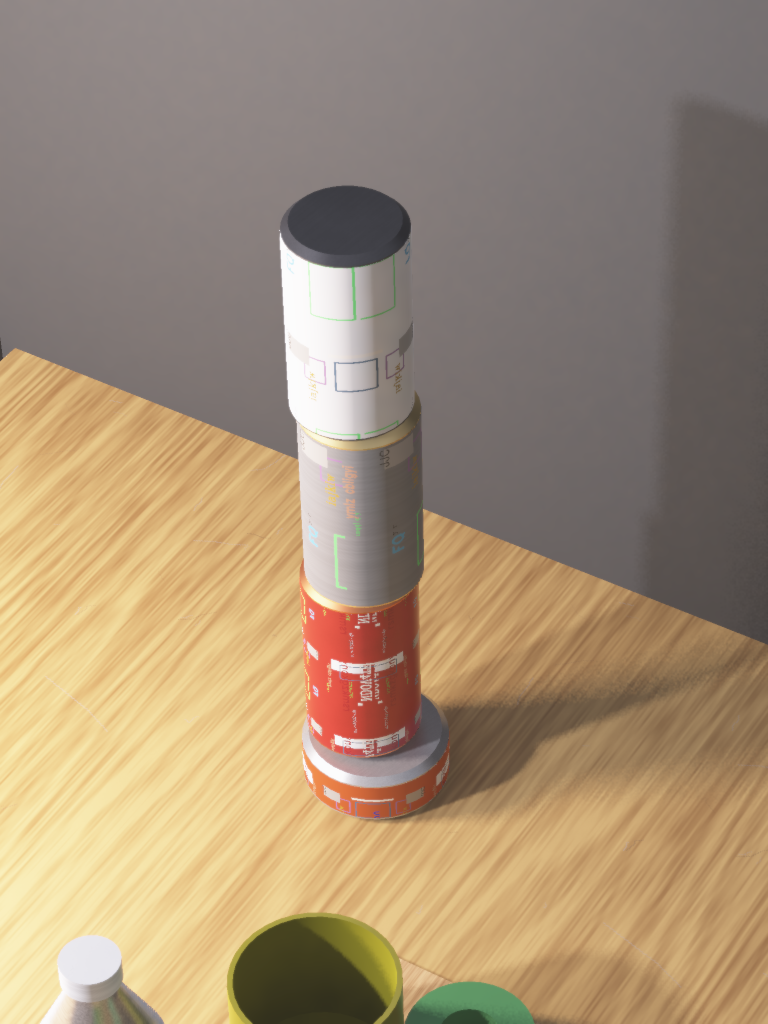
depth of point 309,688 (cm) = 187
depth of the can at 361,672 (cm) = 183
depth of point 746,443 (cm) = 191
depth of point 415,638 (cm) = 185
depth of point 229,938 (cm) = 183
